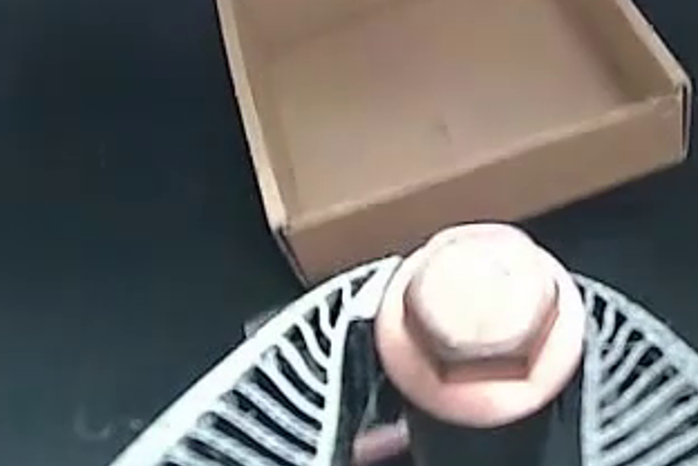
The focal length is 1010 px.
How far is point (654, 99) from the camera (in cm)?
36.5
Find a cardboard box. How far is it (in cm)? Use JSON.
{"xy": [448, 70], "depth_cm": 44.8}
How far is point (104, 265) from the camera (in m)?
0.410
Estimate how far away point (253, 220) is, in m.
0.414
